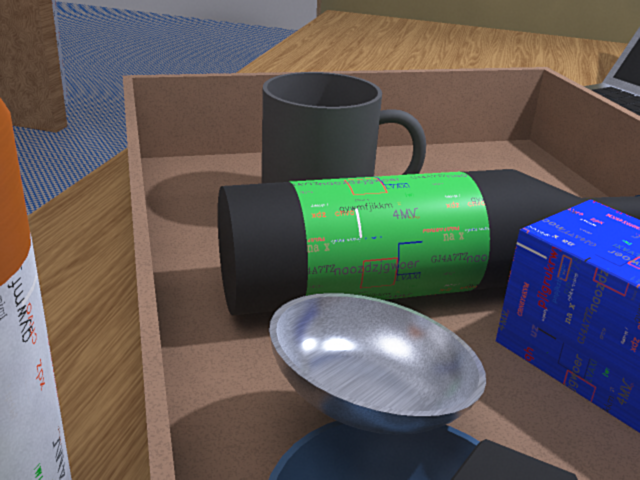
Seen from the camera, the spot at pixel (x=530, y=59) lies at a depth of one hundred two centimetres.
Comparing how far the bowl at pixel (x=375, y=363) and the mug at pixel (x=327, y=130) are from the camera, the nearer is the bowl.
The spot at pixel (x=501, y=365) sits thirty-nine centimetres from the camera.
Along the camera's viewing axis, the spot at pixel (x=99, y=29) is four hundred fifty-nine centimetres out.
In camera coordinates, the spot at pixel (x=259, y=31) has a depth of four hundred seventy-nine centimetres.
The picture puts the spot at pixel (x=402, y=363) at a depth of thirty-four centimetres.
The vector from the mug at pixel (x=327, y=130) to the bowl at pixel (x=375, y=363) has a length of nineteen centimetres.
